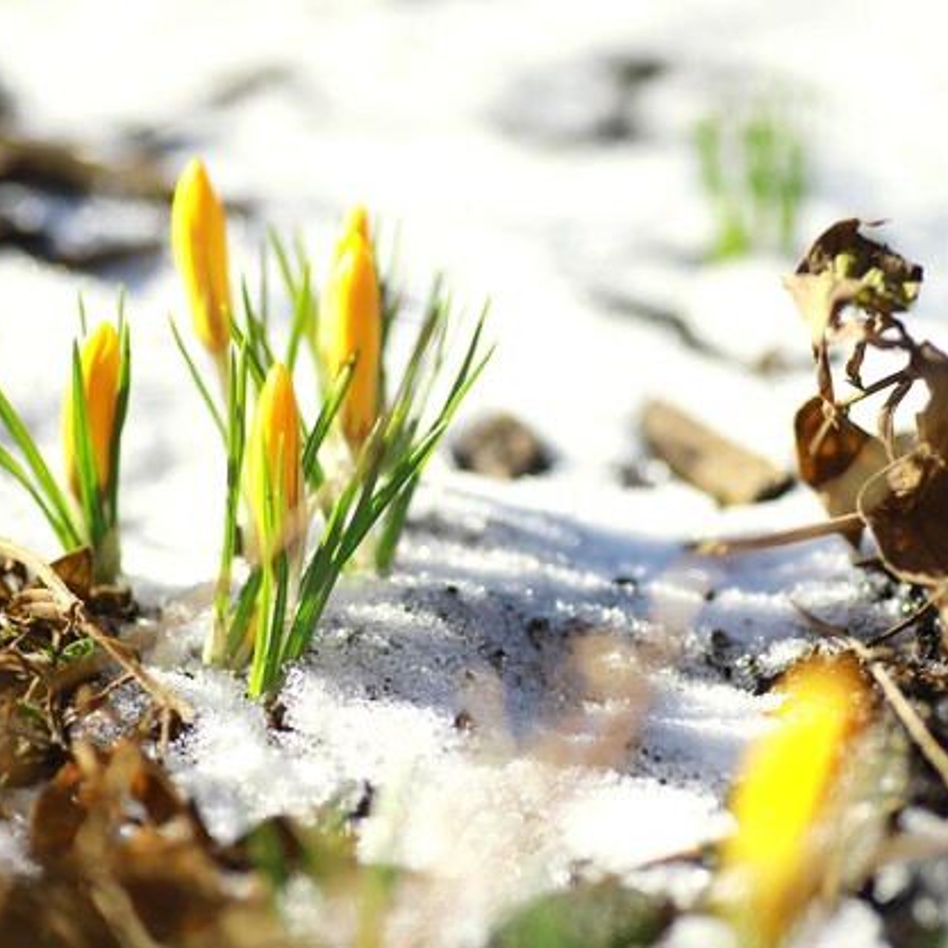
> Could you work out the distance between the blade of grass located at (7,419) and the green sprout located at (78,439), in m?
Somewhere around 0.015 metres.
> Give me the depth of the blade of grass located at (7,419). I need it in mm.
The camera is 412 millimetres from the blade of grass located at (7,419).
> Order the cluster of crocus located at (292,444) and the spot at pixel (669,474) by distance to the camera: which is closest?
Should be the cluster of crocus located at (292,444).
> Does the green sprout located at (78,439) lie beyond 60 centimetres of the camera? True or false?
false
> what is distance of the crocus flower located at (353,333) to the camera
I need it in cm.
Its depth is about 41.5 centimetres.
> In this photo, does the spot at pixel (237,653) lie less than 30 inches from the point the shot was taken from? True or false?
true
